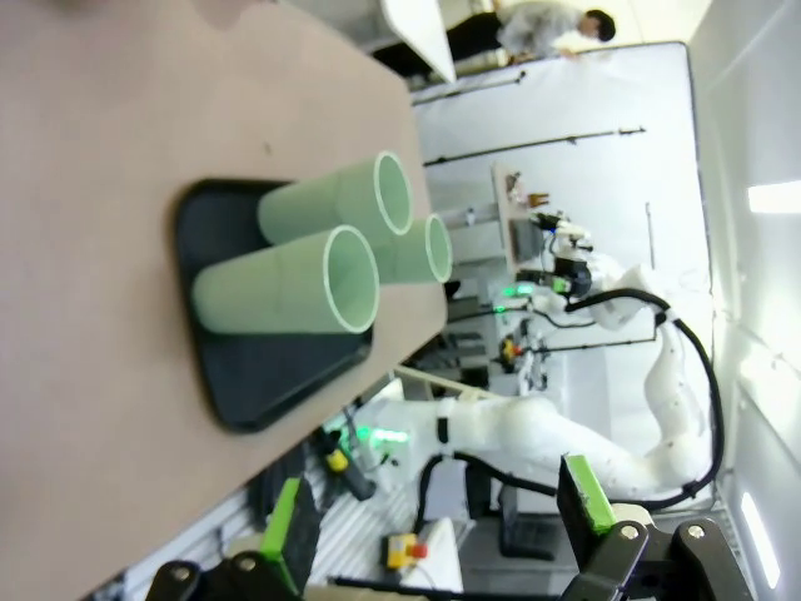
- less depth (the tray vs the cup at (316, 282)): cup
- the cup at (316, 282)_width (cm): 7
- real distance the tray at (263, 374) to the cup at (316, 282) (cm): 20
